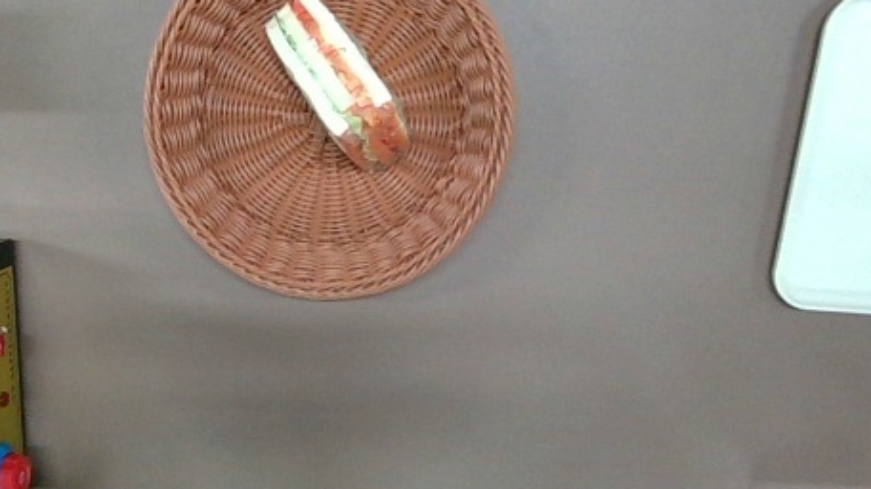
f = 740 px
Does the sandwich fit in 7.3 cm of space side to side?
Options: No | Yes
Answer: Yes
Checking: how far is the sandwich from my camera right now?
Options: 52.7 cm | 103.0 cm | 27.0 cm | 13.8 cm
Answer: 52.7 cm
